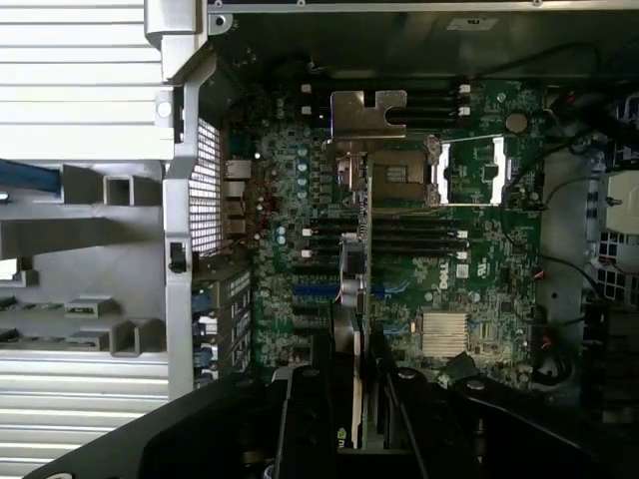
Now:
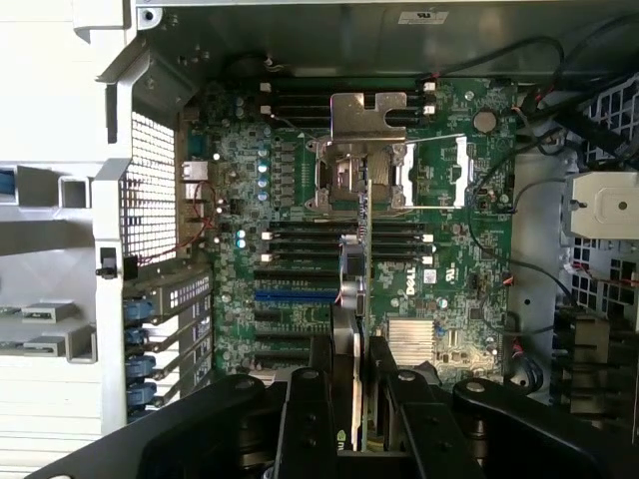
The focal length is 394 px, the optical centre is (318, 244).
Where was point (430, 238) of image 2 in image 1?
[465, 234]
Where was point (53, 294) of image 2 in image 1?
[92, 290]
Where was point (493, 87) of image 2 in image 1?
[524, 89]
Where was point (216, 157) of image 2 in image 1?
[257, 156]
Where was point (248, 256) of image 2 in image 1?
[286, 252]
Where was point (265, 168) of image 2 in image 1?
[304, 166]
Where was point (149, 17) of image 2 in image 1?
[219, 23]
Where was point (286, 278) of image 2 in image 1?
[323, 274]
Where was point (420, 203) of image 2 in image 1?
[454, 200]
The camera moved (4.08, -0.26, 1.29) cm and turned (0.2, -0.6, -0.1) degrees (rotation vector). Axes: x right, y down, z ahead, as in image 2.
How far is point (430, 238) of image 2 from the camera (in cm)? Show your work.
In image 1: (465, 234)
Lens distortion: small
Corrected for the turn = (465, 234) rotated by (-0.2, 0.6, 0.1) degrees = (470, 236)
Parallax in x = 470 - 430 = 40 px
Pixels from centre = 470 - 318 = 152 px
Depth = (focal length * move right - pixels from centre * move ahead) / parallax = (394 * 4.08 - 152 * 1.29) / 40 = (1607.52 - 196.08) / 40 = 1411.44 / 40 = 35.3 cm
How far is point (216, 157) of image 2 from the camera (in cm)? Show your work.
In image 1: (257, 156)
Lens distortion: small
Corrected for the turn = (257, 156) rotated by (-0.2, 0.6, 0.1) degrees = (261, 157)
Parallax in x = 261 - 216 = 45 px
Pixels from centre = 261 - 318 = -57 px
Depth = (focal length * move right - pixels from centre * move ahead) / parallax = (394 * 4.08 - (-57) * 1.29) / 45 = (1607.52 - (-73.53)) / 45 = 1681.05 / 45 = 37.4 cm
